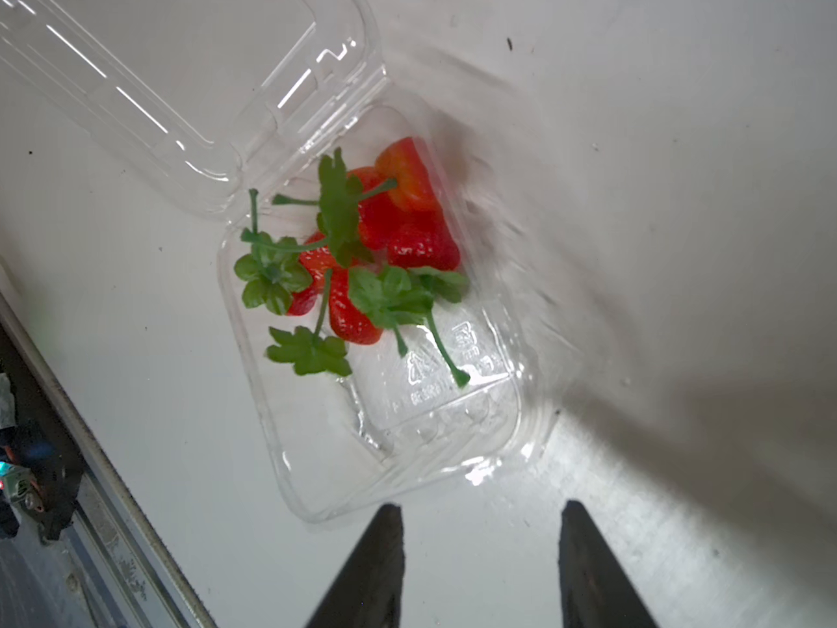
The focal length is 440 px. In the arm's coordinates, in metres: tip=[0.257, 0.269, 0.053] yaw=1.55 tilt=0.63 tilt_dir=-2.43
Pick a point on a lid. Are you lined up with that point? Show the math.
Lid: pixel (141, 33)
Going straight down, the gripper lands at: (532, 456)
Gap right in the picture ≈ -0.204 m
Gap up in the picture ≈ 0.167 m
Picture right, in the arm's axes = (cos(yaw), sin(yaw)) = (cos(1.55), sin(1.55)) = (0.021, 1.000)
Picture up, in the arm's axes = (-sin(yaw), cos(yaw)) = (-1.000, 0.021)
Move = gap right × picture right + gap up × picture up = -0.204 × (0.021, 1.000) + 0.167 × (-1.000, 0.021) = (-0.171, -0.200) m
Target = tip + move = (0.257, 0.269) + (-0.171, -0.200) = (0.086, 0.069) m
Length of the move = √((-0.171)² + (-0.200)²) = 0.263 m
Lined up (within 0.02 m)? 0.263 ≥ 0.02, so no
